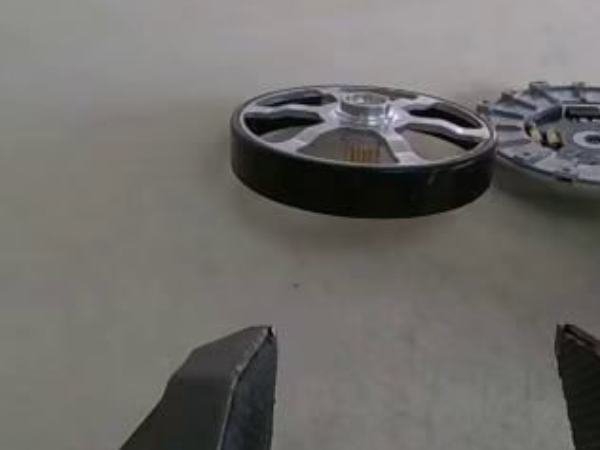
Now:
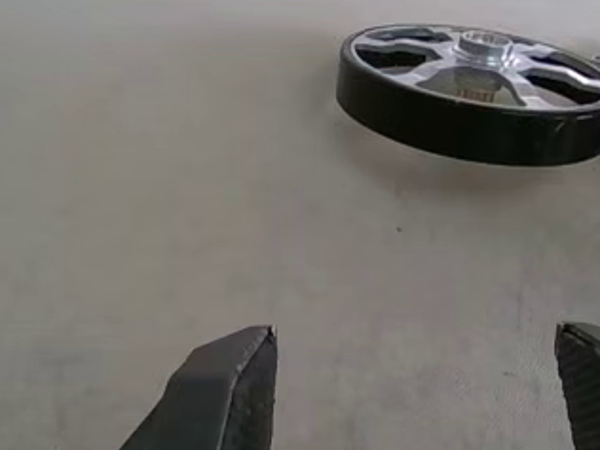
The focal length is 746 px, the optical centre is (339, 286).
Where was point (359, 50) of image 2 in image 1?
[248, 119]
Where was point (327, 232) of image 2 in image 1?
[226, 295]
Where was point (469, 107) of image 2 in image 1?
[349, 168]
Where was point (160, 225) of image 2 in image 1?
[64, 303]
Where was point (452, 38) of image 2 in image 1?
[337, 100]
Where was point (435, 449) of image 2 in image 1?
out of view
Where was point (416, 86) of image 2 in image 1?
[297, 152]
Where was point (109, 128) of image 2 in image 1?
[14, 213]
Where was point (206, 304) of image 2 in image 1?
[109, 376]
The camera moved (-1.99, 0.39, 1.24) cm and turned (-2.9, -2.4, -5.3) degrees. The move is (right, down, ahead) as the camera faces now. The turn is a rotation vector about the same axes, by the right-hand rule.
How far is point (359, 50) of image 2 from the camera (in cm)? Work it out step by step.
Match in image 1: (248, 119)
Lens distortion: small
Without the rotation = (248, 119) rotated by (2.9, 2.4, 5.3) degrees = (296, 73)
Disparity in x = 296 - 359 = -63 px
Pixels from centre = 296 - 339 = -43 px
Depth = (focal length × move right - pixels from centre × move ahead) / disparity = (746 × (-1.99) - (-43) × 1.24) / (-63) = (-1484.54 - (-53.32)) / (-63) = -1431.22 / (-63) = 22.7 cm
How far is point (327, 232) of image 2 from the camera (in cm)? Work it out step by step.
Match in image 1: (226, 295)
Lens distortion: small
Without the rotation = (226, 295) rotated by (2.9, 2.4, 5.3) degrees = (259, 248)
Disparity in x = 259 - 327 = -68 px
Pixels from centre = 259 - 339 = -80 px
Depth = (focal length × move right - pixels from centre × move ahead) / disparity = (746 × (-1.99) - (-80) × 1.24) / (-68) = (-1484.54 - (-99.2)) / (-68) = -1385.34 / (-68) = 20.4 cm
